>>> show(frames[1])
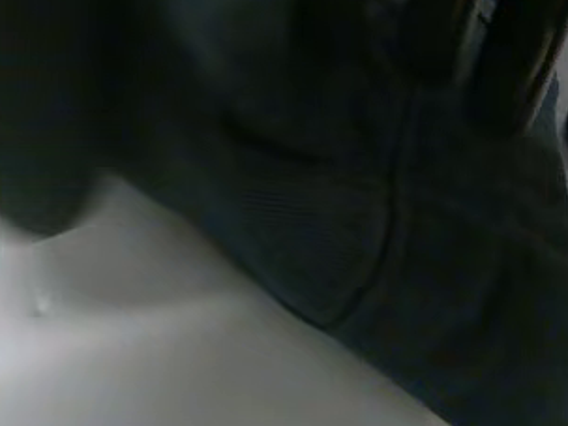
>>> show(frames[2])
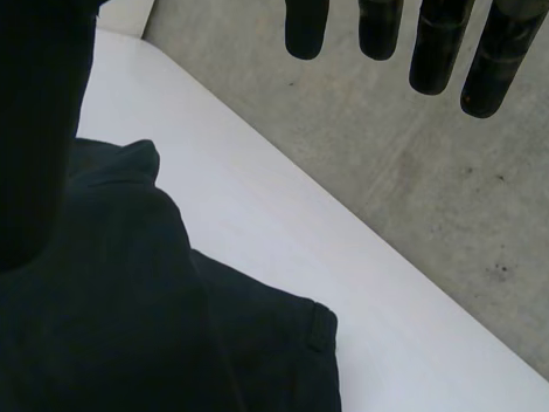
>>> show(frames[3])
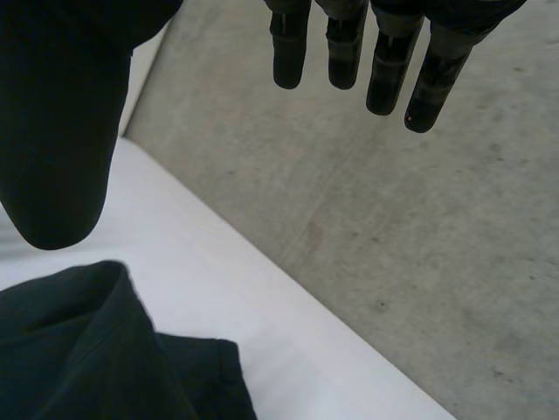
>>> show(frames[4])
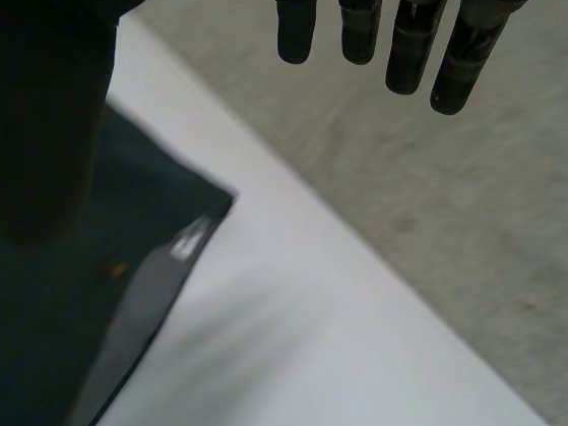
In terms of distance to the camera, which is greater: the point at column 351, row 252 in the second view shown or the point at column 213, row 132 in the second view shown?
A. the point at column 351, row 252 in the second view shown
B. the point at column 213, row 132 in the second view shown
B
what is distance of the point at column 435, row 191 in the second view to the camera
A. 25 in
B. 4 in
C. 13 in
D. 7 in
A
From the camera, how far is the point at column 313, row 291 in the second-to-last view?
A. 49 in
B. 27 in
B
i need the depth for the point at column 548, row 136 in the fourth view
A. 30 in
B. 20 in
B
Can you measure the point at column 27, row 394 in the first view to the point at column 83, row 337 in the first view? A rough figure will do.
1 in
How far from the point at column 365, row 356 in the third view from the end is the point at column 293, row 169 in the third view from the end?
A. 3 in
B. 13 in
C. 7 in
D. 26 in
B
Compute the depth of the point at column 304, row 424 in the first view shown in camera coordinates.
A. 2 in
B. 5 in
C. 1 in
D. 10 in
D
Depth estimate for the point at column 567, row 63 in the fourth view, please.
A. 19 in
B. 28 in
A
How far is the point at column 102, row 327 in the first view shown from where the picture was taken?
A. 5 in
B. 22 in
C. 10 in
C
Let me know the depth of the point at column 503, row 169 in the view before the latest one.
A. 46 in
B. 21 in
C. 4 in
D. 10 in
B
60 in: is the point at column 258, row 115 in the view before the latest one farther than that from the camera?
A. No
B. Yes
A
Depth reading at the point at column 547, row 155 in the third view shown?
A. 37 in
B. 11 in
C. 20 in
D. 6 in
C
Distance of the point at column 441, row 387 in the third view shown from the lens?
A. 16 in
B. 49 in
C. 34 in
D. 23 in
D
